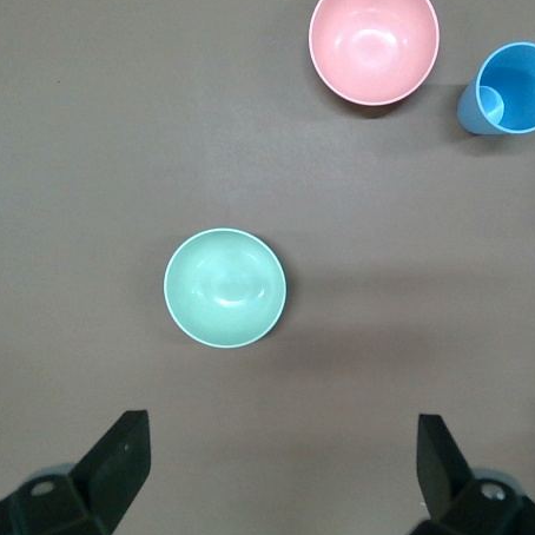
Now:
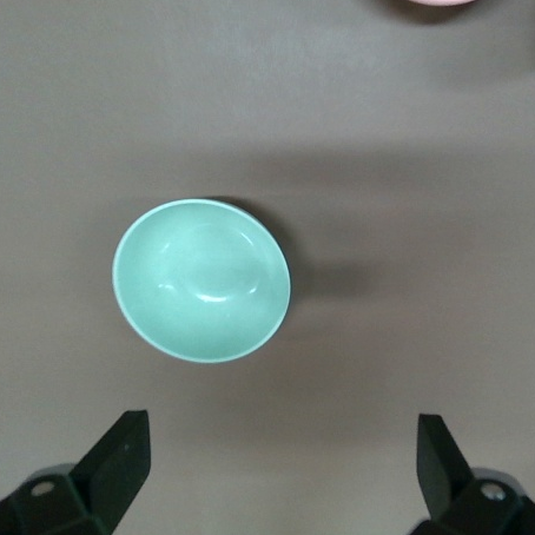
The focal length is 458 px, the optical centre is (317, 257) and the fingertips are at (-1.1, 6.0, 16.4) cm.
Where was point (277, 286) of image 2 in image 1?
[277, 291]
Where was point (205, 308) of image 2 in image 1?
[225, 308]
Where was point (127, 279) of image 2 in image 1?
[173, 286]
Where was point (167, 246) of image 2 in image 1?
[201, 265]
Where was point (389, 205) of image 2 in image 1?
[355, 235]
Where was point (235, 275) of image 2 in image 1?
[247, 285]
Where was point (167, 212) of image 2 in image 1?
[203, 239]
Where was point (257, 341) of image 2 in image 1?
[263, 328]
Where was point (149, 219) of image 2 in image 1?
[190, 243]
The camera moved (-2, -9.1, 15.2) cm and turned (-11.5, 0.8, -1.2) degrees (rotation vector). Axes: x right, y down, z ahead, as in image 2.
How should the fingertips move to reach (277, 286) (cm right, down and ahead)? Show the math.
Same point in image 1: (277, 291)
Lens distortion: small
Corrected for the turn = (277, 291) rotated by (11.5, -0.8, 1.2) degrees = (271, 198)
Disparity in y = 198 - 286 = -88 px
Pixels from centre = 198 - 257 = -59 px
Depth = (focal length · move down - pixels from centre · move ahead) / disparity = (458 · (-9.1) - (-59) · 15.2) / (-88) = (-4167.8 - (-896.8)) / (-88) = -3271 / (-88) = 37.2 cm
Right of the camera = (x - centre x) · depth / focal length = (277 - 317) · 37.2 / 458 = -3.2 cm
Down from the camera = (y - centre y) · depth / focal length = (286 - 257) · 37.2 / 458 = 2.4 cm
Offset = (right, down, depth) - fingertips = (-3.2, 2.4, 37.2) - (-1.1, 6.0, 16.4) = (-2.1, -3.6, 20.8) cm
Between the fingers? no
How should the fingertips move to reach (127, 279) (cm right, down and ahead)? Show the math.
Same point in image 1: (173, 286)
Lens distortion: small
Corrected for the turn = (173, 286) rotated by (11.5, -0.8, 1.2) degrees = (165, 190)
Disparity in y = 190 - 279 = -89 px
Pixels from centre = 190 - 257 = -67 px
Depth = (focal length · move down - pixels from centre · move ahead) / disparity = (458 · (-9.1) - (-67) · 15.2) / (-89) = (-4167.8 - (-1018.4)) / (-89) = -3149.4 / (-89) = 35.4 cm
Right of the camera = (x - centre x) · depth / focal length = (127 - 317) · 35.4 / 458 = -14.7 cm
Down from the camera = (y - centre y) · depth / focal length = (279 - 257) · 35.4 / 458 = 1.7 cm
Offset = (right, down, depth) - fingertips = (-14.7, 1.7, 35.4) - (-1.1, 6.0, 16.4) = (-13.6, -4.3, 19.0) cm
Between the fingers? no
